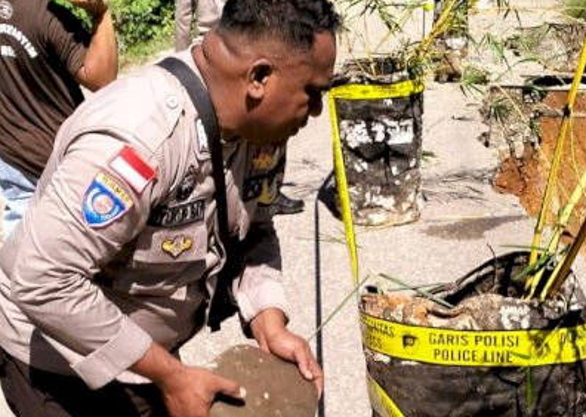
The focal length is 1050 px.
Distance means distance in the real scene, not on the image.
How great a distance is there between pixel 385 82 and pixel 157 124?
492cm

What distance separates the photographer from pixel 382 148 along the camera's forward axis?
289 inches

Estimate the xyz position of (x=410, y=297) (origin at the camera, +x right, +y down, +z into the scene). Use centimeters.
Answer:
(33, 25, 292)

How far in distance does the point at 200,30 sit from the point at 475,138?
3575 mm

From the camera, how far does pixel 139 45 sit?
16.0 m

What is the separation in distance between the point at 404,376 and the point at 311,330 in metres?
2.91

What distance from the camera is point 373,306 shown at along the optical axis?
2912 millimetres

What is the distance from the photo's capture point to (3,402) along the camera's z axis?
16.4ft

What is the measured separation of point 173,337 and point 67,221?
2.15ft

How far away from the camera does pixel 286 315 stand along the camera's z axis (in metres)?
3.00

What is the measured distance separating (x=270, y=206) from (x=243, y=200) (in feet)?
0.70

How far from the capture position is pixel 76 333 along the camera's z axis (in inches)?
90.8

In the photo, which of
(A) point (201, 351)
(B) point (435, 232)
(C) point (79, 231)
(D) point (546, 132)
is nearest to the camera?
(C) point (79, 231)

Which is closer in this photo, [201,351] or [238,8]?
[238,8]

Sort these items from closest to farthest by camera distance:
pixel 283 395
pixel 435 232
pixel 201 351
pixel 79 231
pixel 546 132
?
pixel 79 231
pixel 283 395
pixel 201 351
pixel 435 232
pixel 546 132

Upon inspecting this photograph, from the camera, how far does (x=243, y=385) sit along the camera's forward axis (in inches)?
105

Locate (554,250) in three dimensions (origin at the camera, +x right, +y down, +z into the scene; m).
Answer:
(0.73, 0.12, 2.91)

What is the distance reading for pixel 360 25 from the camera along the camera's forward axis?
1500 cm

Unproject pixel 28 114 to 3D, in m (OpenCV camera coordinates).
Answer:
(-1.13, -0.40, 4.54)

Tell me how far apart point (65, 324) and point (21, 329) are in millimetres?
445

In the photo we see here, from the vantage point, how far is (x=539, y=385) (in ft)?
9.07

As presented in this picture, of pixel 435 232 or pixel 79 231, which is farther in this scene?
pixel 435 232

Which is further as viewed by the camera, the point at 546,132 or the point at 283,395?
the point at 546,132
